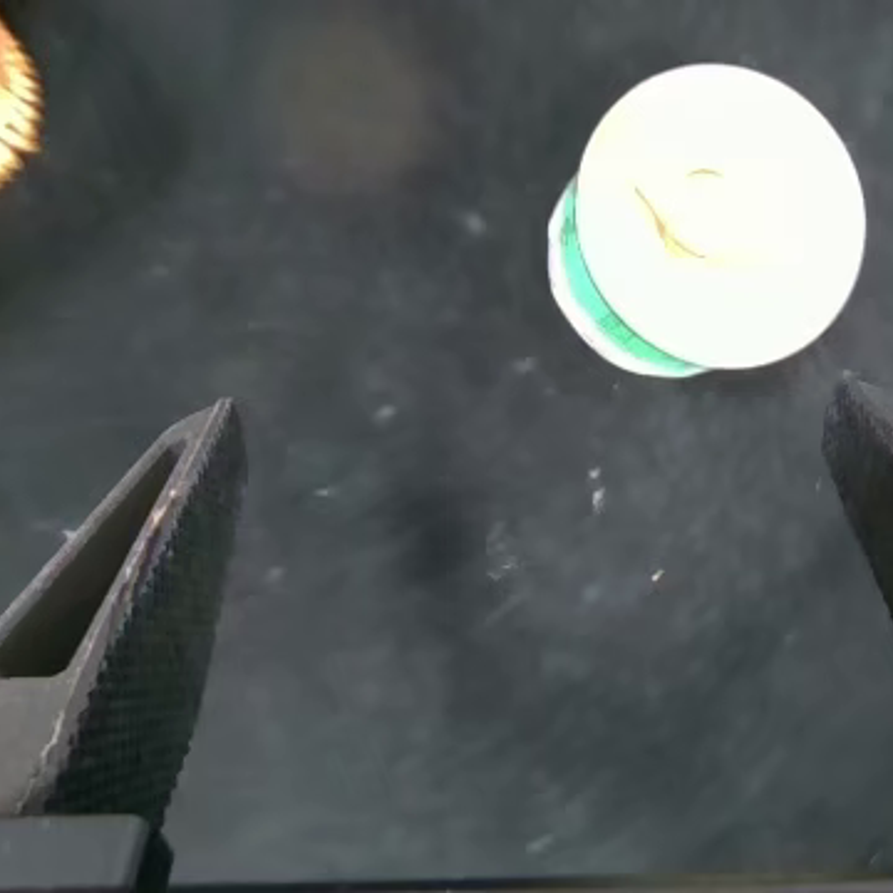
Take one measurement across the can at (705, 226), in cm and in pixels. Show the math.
Actual span ≈ 6.6 cm
Edges: (581, 165), (848, 298)
Span in the image = √((848 - 581)² + (298 - 165)²) = 298 px
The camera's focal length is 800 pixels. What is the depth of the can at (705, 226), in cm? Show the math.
Depth = focal length × actual span / span in the image = 800 × 6.6 / 298 = 17.7 cm
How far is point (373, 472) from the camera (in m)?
0.193
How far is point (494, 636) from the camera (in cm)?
19.5
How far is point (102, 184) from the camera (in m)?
0.189
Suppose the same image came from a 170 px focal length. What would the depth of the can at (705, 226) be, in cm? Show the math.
Depth = focal length × actual span / span in the image = 170 × 6.6 / 298 = 3.8 cm
